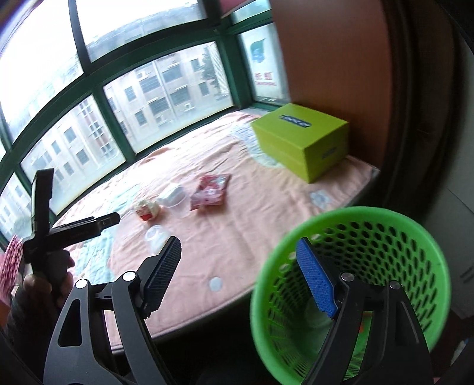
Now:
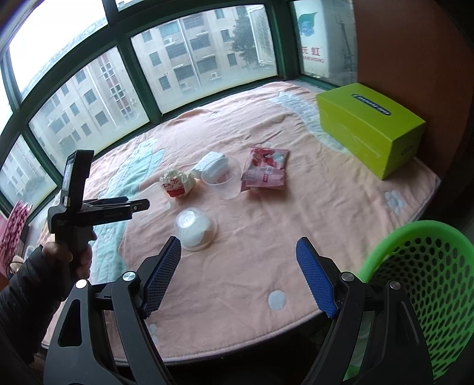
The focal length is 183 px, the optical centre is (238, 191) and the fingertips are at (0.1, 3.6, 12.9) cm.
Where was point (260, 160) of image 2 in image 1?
[206, 185]
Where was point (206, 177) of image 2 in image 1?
[166, 203]
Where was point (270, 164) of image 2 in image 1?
[213, 187]
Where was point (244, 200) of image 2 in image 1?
[194, 216]
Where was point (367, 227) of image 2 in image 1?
[289, 223]
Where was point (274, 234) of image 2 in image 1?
[214, 238]
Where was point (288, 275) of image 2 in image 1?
[224, 265]
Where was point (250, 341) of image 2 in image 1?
[198, 316]
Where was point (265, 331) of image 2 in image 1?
[208, 307]
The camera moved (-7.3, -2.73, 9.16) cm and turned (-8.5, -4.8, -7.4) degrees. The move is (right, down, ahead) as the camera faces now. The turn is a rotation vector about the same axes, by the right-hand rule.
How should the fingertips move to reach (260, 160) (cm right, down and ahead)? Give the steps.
Match in image 1: (206, 185)
Lens distortion: small
Corrected for the turn = (206, 185) rotated by (8.5, 4.8, 7.4) degrees = (224, 155)
Shift in x = 224 - 260 = -36 px
Pixels from centre = 224 - 238 = -14 px
Depth = (focal length · move right - pixels from centre · move ahead) / shift = (183 · (-7.3) - (-14) · 9.16) / (-36) = (-1335.9 - (-128.24)) / (-36) = -1207.66 / (-36) = 33.5 cm
Right of the camera = (x - centre x) · depth / focal length = (260 - 238) · 33.5 / 183 = 4.0 cm
Down from the camera = (y - centre y) · depth / focal length = (160 - 191) · 33.5 / 183 = -5.7 cm
Offset = (right, down, depth) - fingertips = (4.0, -5.7, 33.5) - (0.1, 3.6, 12.9) = (3.9, -9.3, 20.6) cm
Between the fingers? no
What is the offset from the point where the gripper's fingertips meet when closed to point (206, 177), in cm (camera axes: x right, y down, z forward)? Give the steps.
Match in image 1: (166, 203)
Lens distortion: too large to triangulate
Depth by eye ≈ 32.1 cm
Right of the camera = (x - centre x) · depth / focal length = (206 - 238) · 32.1 / 183 = -5.6 cm
Down from the camera = (y - centre y) · depth / focal length = (177 - 191) · 32.1 / 183 = -2.5 cm
Offset = (right, down, depth) - fingertips = (-5.6, -2.5, 32.1) - (0.1, 3.6, 12.9) = (-5.7, -6.1, 19.2) cm
Between the fingers? no
